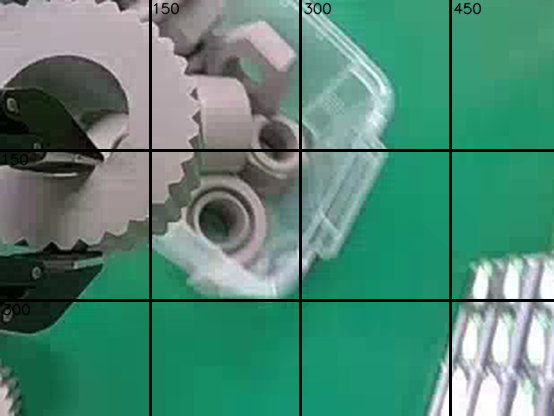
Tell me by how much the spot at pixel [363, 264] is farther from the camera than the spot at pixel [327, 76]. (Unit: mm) 76
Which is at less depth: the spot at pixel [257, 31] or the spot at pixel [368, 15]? spot at pixel [257, 31]
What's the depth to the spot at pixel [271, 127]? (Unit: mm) 453
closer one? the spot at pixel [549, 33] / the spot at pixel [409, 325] spot at pixel [409, 325]
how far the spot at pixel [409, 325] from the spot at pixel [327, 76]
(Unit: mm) 337
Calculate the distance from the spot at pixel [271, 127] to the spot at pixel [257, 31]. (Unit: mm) 108
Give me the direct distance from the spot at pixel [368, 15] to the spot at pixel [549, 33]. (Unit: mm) 522
